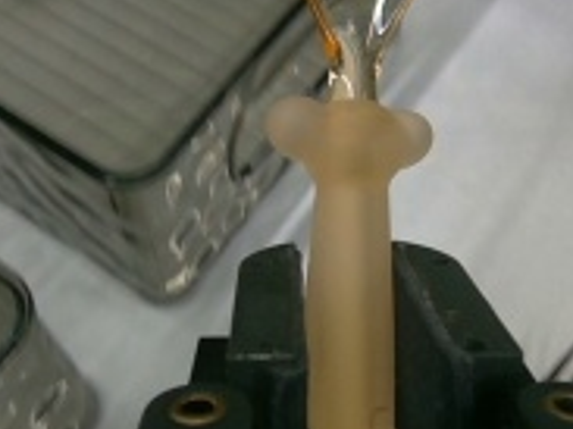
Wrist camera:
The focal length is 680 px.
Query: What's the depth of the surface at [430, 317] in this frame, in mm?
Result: 78 mm
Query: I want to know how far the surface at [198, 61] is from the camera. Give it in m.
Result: 0.257 m
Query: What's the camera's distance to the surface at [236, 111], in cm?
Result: 16.8 cm
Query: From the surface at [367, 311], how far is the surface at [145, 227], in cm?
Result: 9.0 cm
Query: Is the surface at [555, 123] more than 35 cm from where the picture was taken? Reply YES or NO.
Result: NO
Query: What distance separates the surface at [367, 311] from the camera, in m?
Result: 0.086 m
